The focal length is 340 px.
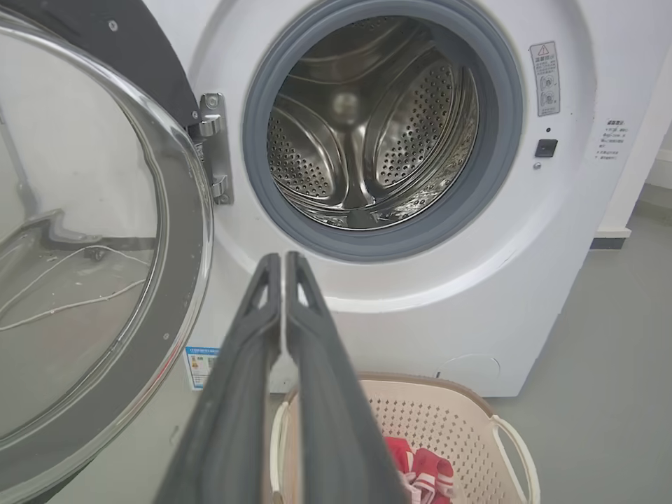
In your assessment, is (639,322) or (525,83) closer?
(525,83)

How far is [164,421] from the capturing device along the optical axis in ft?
1.977

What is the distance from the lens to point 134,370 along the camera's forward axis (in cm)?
30.0

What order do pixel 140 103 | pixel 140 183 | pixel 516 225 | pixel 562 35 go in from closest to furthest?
pixel 140 103
pixel 140 183
pixel 562 35
pixel 516 225

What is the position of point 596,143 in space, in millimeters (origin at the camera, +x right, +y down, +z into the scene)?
(309, -129, 436)

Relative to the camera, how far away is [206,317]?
53.1 cm

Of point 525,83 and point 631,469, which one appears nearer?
point 525,83

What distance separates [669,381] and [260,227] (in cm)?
89.9

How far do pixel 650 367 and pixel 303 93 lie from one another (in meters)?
0.954

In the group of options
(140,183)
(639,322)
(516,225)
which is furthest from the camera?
(639,322)

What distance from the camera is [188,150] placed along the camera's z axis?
0.782 ft

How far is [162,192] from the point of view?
0.285 meters

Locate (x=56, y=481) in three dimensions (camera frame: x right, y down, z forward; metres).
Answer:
(-0.198, 0.165, 0.217)

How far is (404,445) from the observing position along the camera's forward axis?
57.6 cm

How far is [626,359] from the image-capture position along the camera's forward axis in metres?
0.818

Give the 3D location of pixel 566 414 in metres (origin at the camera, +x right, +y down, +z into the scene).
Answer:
(0.428, 0.304, 0.692)

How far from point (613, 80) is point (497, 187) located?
162 millimetres

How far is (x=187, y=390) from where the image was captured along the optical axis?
657 mm

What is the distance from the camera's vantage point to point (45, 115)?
201 millimetres

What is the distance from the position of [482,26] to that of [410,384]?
0.480 m

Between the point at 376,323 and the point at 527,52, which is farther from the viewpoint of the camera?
the point at 376,323

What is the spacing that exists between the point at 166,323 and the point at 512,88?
0.460m

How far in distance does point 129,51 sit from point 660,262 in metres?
1.512
